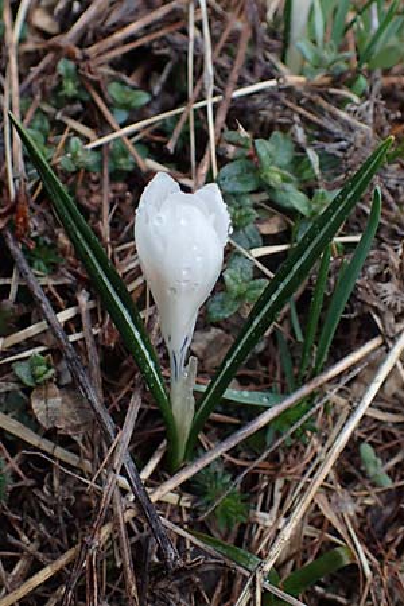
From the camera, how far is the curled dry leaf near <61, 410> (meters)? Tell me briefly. Maybe 0.384 meters.
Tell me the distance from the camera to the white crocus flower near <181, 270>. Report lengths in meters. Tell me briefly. 0.337 meters or so.
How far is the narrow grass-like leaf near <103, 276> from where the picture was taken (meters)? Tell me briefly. About 0.350 meters from the camera.
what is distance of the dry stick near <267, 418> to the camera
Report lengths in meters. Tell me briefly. Approximately 0.383 meters.
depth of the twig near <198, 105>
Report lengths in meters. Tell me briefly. About 0.450 meters.
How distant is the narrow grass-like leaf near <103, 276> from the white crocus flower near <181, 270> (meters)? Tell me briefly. Just about 0.025 meters.
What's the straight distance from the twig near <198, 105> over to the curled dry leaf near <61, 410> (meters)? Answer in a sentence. I'd say 0.125 meters.
